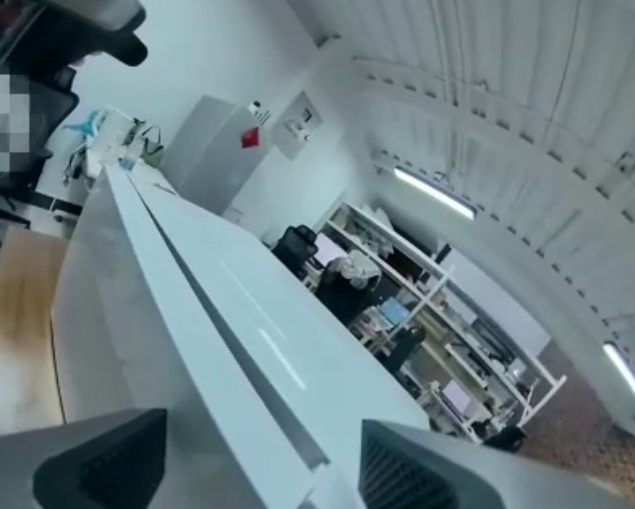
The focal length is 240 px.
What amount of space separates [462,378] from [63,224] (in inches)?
181.82

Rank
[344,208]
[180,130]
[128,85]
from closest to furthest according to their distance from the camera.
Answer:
[128,85] < [180,130] < [344,208]

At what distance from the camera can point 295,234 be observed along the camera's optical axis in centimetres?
363.9

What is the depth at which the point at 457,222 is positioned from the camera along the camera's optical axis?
3.898 m

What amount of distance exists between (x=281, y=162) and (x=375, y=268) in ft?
5.650

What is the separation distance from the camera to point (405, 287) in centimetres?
363.3

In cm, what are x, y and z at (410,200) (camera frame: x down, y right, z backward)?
(-97.3, 165.8, -437.6)

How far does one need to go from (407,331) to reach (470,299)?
1.274 m

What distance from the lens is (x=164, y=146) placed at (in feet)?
6.429

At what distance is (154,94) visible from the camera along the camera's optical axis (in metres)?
1.625

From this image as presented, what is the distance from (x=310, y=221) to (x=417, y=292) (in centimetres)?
202.5

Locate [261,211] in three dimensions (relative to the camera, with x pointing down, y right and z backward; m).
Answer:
(-0.579, -0.721, -3.170)

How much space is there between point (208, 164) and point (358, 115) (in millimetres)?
2434

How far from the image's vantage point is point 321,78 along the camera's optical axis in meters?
2.526

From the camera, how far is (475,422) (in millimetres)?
2474

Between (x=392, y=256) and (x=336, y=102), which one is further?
(x=392, y=256)

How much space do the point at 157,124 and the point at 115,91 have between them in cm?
47.0

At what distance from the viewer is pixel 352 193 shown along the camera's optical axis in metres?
4.584

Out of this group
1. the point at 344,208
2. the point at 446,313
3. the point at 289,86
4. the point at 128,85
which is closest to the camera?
the point at 128,85

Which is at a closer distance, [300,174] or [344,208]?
[300,174]

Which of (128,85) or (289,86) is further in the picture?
(289,86)

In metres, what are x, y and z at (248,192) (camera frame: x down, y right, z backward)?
(-0.755, -0.790, -2.801)

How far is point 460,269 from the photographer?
4.165 meters
